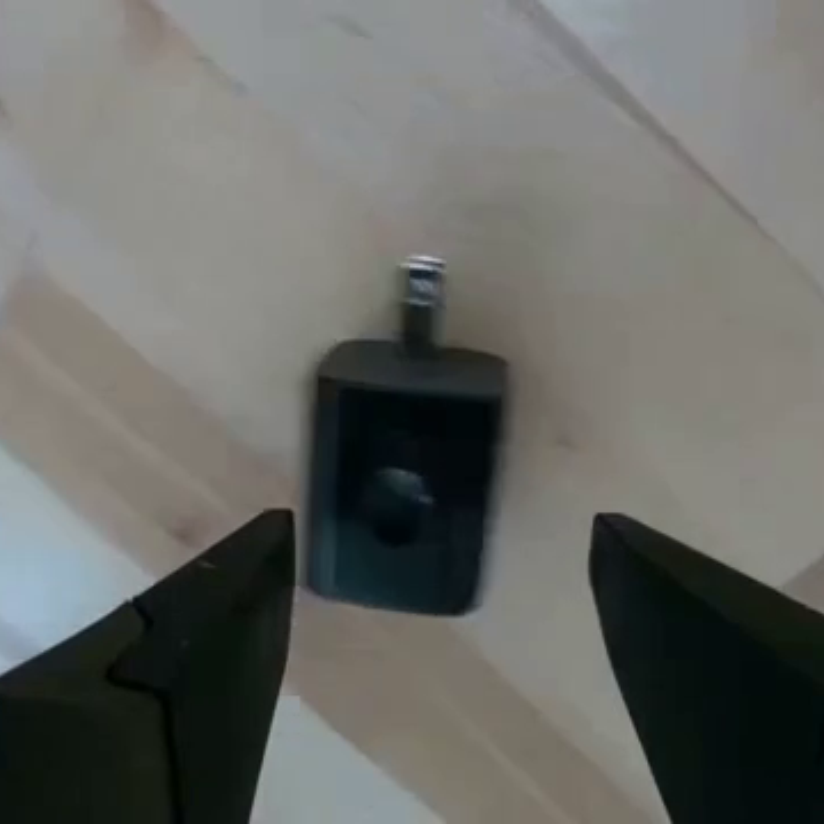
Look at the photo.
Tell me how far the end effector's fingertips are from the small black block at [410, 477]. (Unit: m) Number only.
0.015
